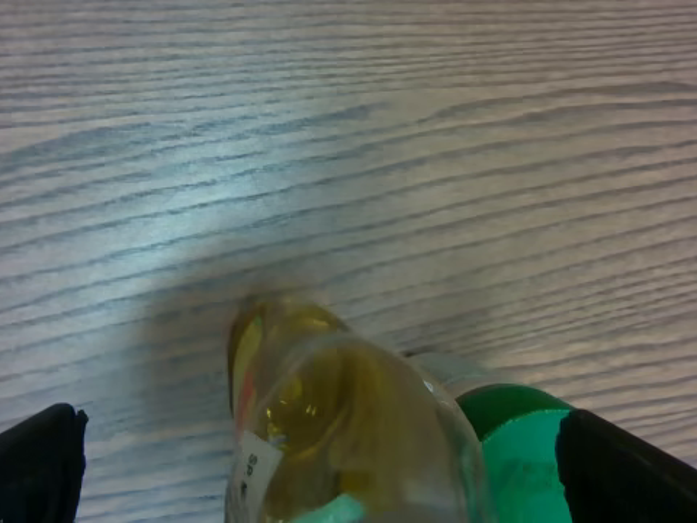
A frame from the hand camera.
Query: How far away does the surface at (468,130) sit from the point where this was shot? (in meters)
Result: roughly 0.214 m
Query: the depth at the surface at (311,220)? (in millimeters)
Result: roughly 197 mm
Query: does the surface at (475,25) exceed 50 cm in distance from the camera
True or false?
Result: false
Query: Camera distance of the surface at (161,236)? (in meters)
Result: roughly 0.183 m
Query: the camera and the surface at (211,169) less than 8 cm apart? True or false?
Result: false
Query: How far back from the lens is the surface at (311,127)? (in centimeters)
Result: roughly 19.7 cm
